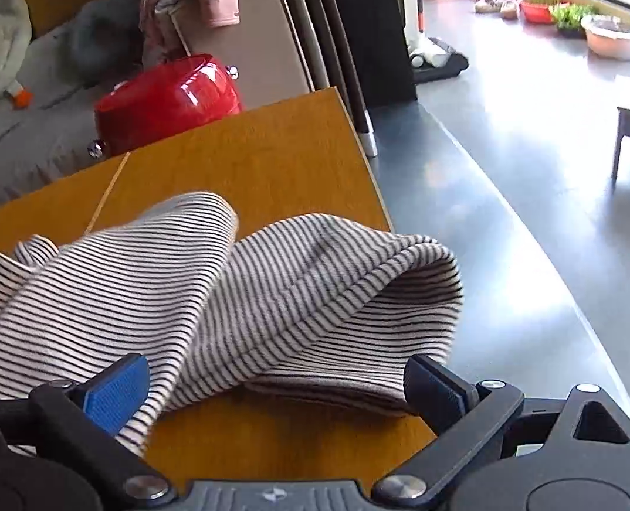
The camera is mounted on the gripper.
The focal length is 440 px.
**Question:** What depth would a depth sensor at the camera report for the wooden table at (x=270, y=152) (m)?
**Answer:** 0.362 meters

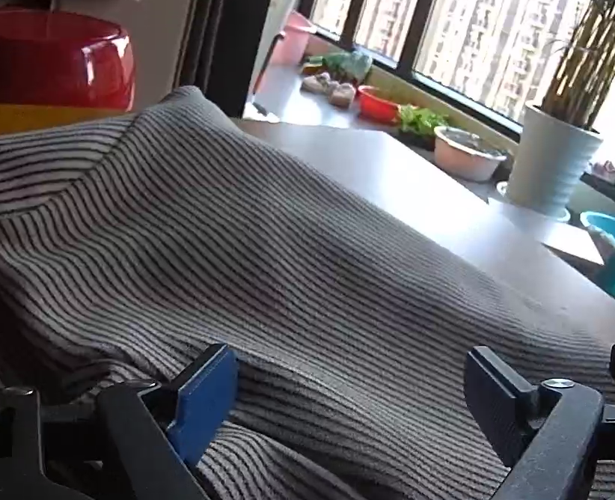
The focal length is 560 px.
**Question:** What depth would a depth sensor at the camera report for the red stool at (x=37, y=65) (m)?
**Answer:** 0.504 meters

